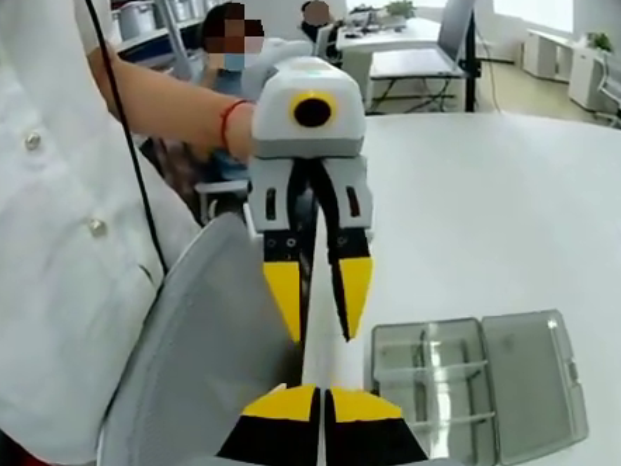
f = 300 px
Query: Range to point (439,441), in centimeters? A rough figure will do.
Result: About 22 cm
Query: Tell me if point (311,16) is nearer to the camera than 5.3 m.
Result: Yes
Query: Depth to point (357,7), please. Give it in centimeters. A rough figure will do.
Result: About 317 cm
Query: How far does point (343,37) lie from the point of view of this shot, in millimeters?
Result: About 2097 mm
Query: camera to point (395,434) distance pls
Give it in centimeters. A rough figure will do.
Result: About 7 cm
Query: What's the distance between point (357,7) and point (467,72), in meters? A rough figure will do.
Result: About 3.60 m
